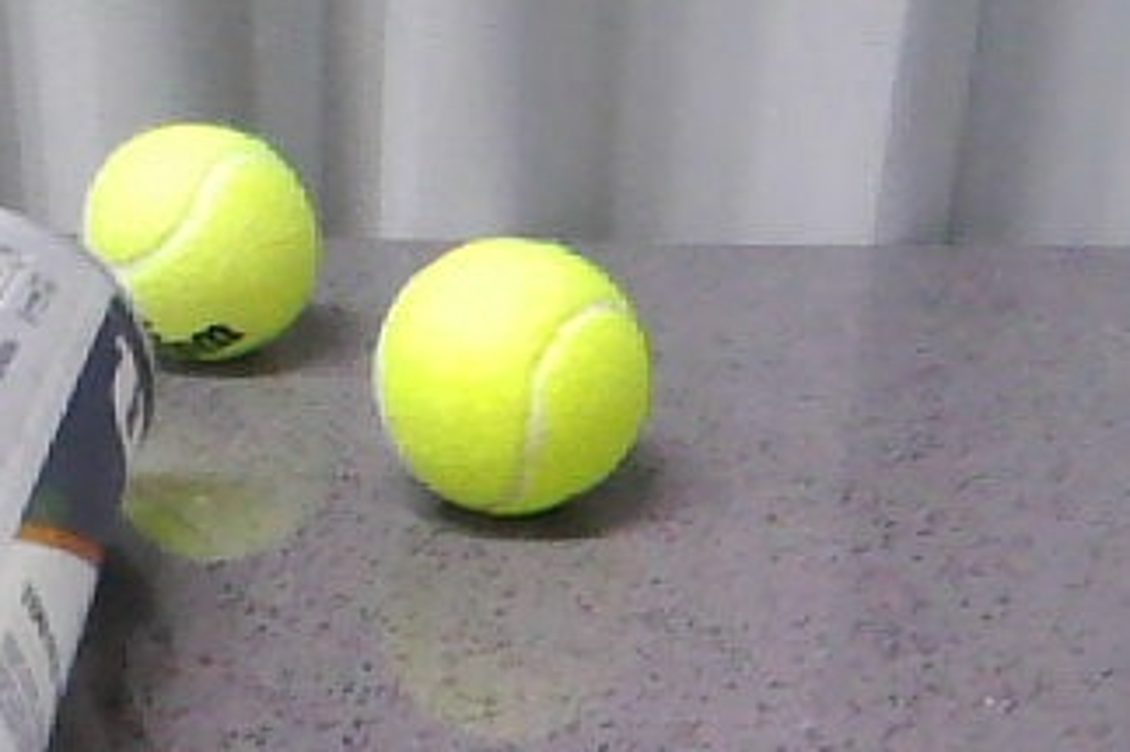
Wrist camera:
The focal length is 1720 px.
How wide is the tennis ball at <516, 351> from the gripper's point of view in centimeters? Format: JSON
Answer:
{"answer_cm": 6.6}
